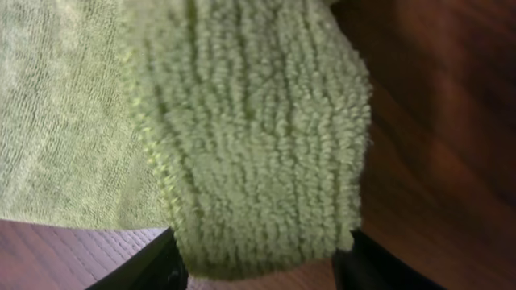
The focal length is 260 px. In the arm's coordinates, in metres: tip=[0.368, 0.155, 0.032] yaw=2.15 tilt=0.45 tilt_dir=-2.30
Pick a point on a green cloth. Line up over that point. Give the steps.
Green cloth: pixel (185, 113)
Spot straight below the gripper: (255, 239)
Gap right in the image ≈ -0.015 m
Gap up in the image ≈ 0.042 m
Image right, in the arm's axes = (cos(yaw), sin(yaw)) = (cos(2.15), sin(2.15)) = (-0.547, 0.837)
Image up, in the arm's axes = (-sin(yaw), cos(yaw)) = (-0.837, -0.547)
Move = gap right × image right + gap up × image up = -0.015 × (-0.547, 0.837) + 0.042 × (-0.837, -0.547) = (-0.027, -0.036) m
New position = tip + move = (0.368, 0.155) + (-0.027, -0.036) = (0.341, 0.119) m
Distance to move = √((-0.027)² + (-0.036)²) = 0.045 m
Lined up already (within 0.02 m)? 0.045 ≥ 0.02, so no
